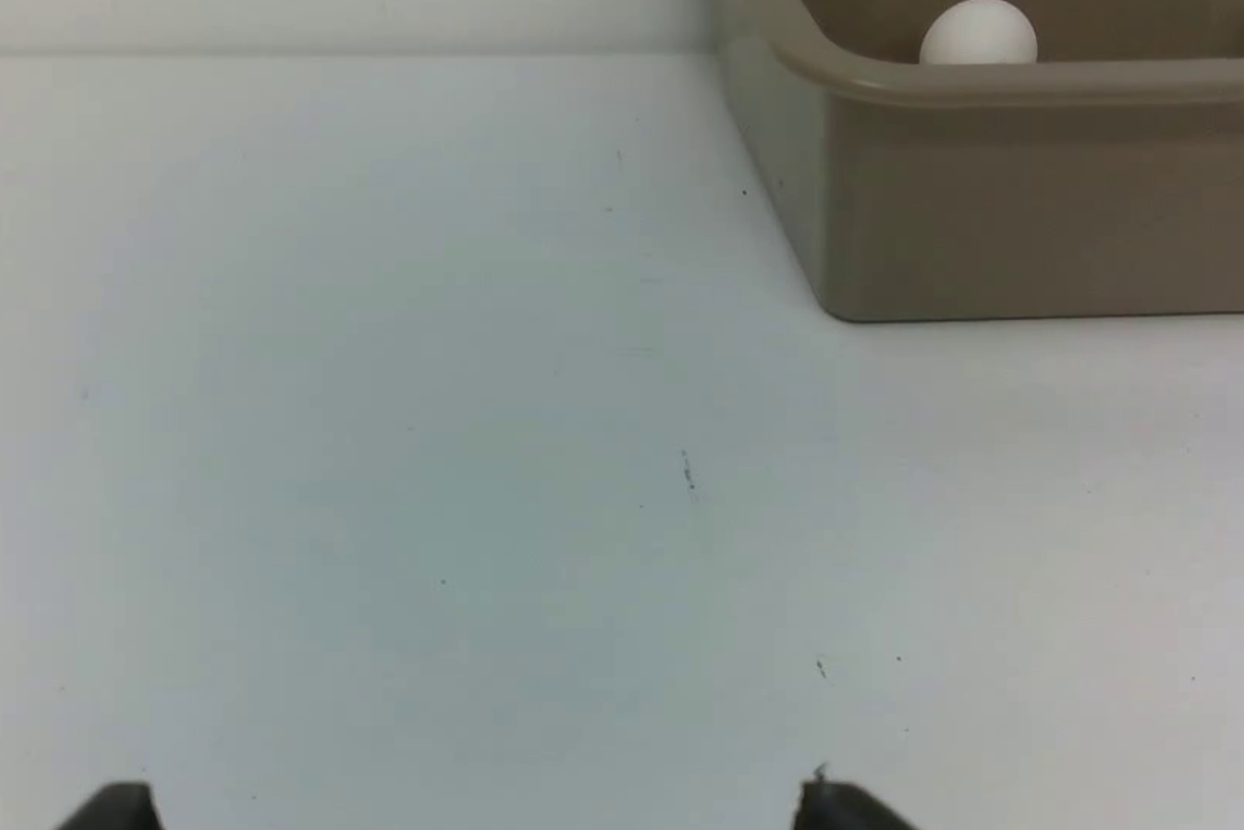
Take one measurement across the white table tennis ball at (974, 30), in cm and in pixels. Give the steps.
Real span: about 3.6 cm
Endpoints: (928, 30), (1033, 30)
Apparent span = 1033 - 928 = 105 px
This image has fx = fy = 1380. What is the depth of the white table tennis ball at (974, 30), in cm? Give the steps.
Distance = focal length * real span / apparent span = 1380 * 3.6 / 105 = 47.3 cm
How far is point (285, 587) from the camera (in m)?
0.34
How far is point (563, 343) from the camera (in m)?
0.41
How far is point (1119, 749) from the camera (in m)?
0.30
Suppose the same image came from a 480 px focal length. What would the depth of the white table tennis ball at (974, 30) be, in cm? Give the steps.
Distance = focal length * real span / apparent span = 480 * 3.6 / 105 = 16.5 cm
